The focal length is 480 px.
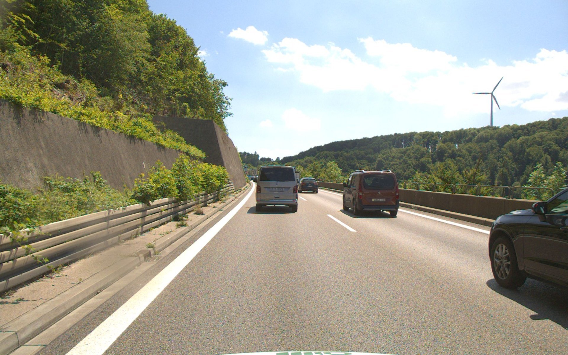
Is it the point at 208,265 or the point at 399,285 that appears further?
the point at 208,265

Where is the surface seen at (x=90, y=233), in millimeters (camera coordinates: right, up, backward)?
(-3268, -921, -7865)

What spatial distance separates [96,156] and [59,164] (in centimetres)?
263

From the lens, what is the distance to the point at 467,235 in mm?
13135

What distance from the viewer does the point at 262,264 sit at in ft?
27.7

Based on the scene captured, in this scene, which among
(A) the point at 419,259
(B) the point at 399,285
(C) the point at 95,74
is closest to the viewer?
(B) the point at 399,285

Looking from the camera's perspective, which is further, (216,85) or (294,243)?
(216,85)

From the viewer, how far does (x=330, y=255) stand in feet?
30.9

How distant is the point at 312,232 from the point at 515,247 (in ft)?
23.6

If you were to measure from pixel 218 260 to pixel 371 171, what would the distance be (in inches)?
455

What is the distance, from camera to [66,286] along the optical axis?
6.00 m

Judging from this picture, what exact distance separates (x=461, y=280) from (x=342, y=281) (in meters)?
1.87

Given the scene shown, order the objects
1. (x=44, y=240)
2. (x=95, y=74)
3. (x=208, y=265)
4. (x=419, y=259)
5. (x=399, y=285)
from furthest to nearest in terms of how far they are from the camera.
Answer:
1. (x=95, y=74)
2. (x=419, y=259)
3. (x=208, y=265)
4. (x=399, y=285)
5. (x=44, y=240)

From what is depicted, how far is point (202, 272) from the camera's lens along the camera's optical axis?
766cm

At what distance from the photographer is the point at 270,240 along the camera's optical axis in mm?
11637

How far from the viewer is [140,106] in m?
42.3

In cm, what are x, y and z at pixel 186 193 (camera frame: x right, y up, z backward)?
(-321, -56, -1502)

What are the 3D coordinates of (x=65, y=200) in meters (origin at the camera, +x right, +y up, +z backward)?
(-4.36, -0.48, -9.34)

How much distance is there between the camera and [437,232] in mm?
13896

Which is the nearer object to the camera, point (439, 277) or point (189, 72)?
point (439, 277)

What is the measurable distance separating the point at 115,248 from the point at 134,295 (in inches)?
128

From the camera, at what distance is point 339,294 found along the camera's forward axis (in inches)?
248

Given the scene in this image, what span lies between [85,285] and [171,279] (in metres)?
1.26
